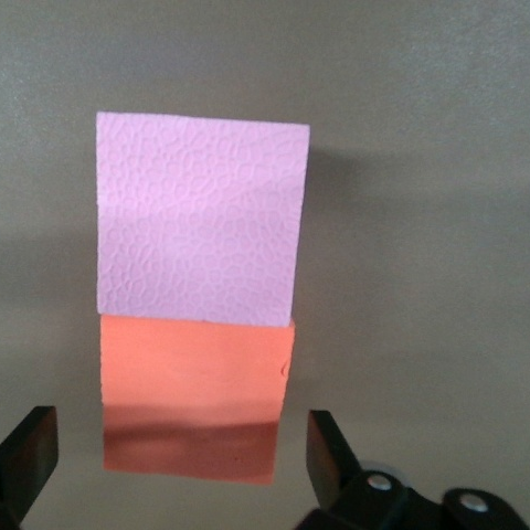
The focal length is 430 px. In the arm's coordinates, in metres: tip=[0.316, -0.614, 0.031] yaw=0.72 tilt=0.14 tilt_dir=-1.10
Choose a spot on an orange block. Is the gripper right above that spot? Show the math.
Orange block: pixel (193, 403)
Where the gripper would land: (183, 431)
Gap right in the picture ~ 0.007 m
Gap up in the picture ~ 0.023 m
Picture right, in the arm's axes = (cos(yaw), sin(yaw)) = (cos(0.72), sin(0.72)) = (0.752, 0.659)
Picture up, in the arm's axes = (-sin(yaw), cos(yaw)) = (-0.659, 0.752)
Move = gap right * picture right + gap up * picture up = 0.007 * (0.752, 0.659) + 0.023 * (-0.659, 0.752) = (-0.010, 0.022) m
Target = tip + move = (0.316, -0.614) + (-0.010, 0.022) = (0.306, -0.592) m
Length of the move = sqrt((-0.010)**2 + 0.022**2) = 0.024 m
Lined up (within 0.02 m)? 0.024 >= 0.02, so no
